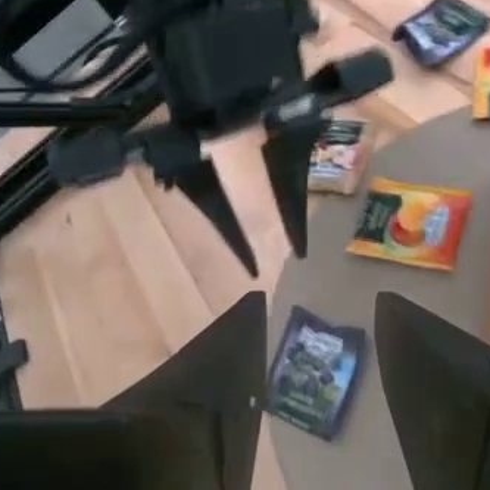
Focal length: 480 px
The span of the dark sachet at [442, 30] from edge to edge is 6.9 cm.
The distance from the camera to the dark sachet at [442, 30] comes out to 42.4 cm.
